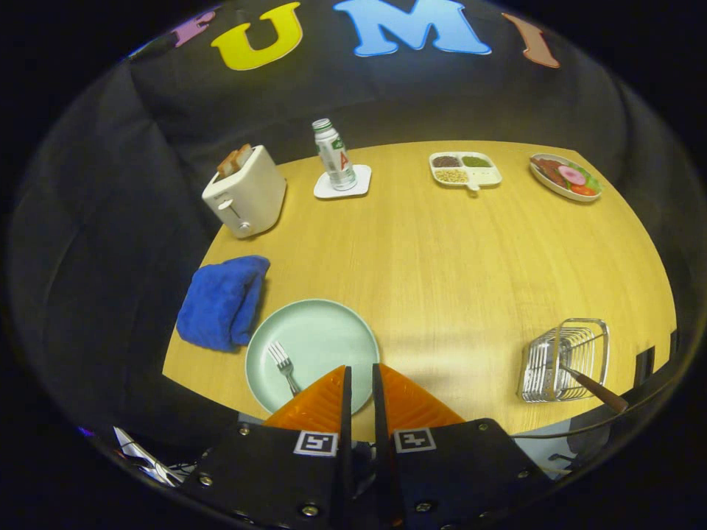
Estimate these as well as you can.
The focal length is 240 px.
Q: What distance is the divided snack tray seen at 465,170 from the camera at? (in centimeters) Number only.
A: 47.9
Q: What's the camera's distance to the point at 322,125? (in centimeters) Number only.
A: 43.1
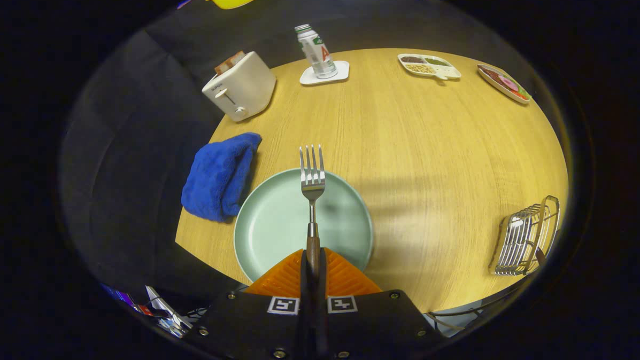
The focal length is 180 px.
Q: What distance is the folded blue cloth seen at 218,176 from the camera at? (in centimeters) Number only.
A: 26.5
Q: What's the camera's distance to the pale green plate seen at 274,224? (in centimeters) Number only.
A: 24.9
